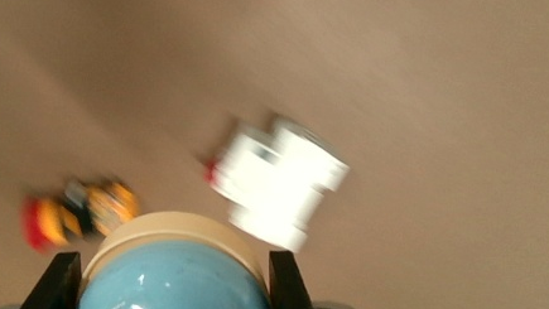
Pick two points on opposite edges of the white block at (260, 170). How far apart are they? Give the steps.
Actual span ~ 8.5 cm
Opposite edges: (220, 145), (316, 206)
Apparent span = sqrt((316 - 220)**2 + (206 - 145)**2) = 114 px
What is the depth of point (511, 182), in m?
0.348
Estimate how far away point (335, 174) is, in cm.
35.7
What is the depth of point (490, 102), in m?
0.337
